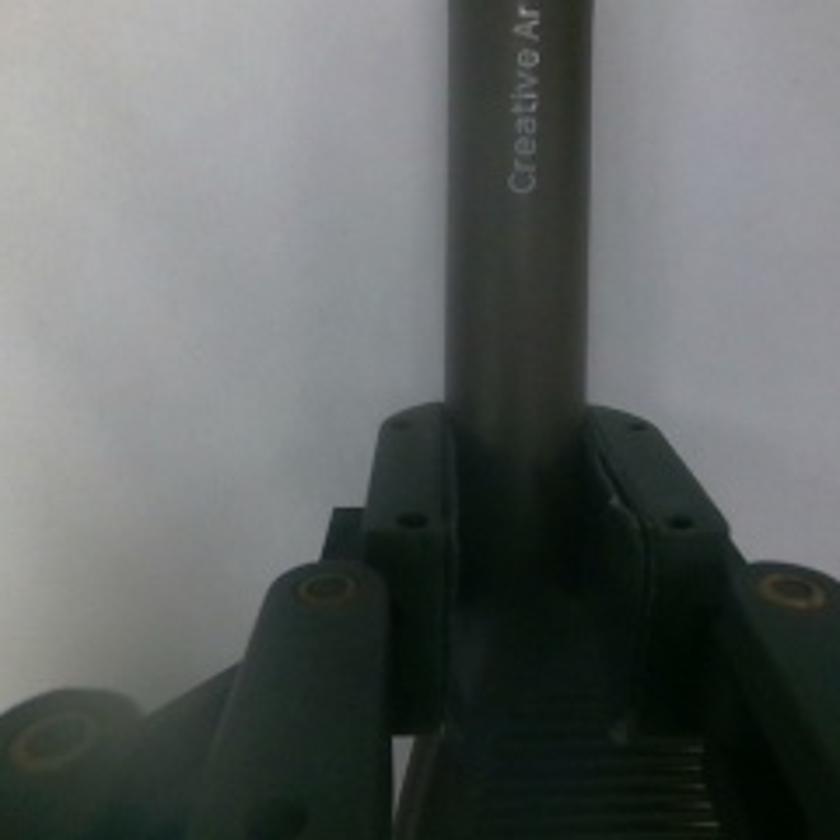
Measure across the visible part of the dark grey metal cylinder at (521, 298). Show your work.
Physical size ≈ 1.5 cm
Edges: (448, 297), (584, 300)
Size in the image = √((584 − 448)² + (300 − 297)²) = 136 px
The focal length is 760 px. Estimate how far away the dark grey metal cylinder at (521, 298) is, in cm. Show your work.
Depth = focal length × physical size ÷ size in the image = 760 × 1.5 ÷ 136 = 8.4 cm
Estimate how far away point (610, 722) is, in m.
0.081
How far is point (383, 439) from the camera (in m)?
0.086
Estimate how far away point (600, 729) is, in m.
0.082
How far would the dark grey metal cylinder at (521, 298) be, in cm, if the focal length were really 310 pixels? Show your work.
Depth = focal length × physical size ÷ size in the image = 310 × 1.5 ÷ 136 = 3.4 cm
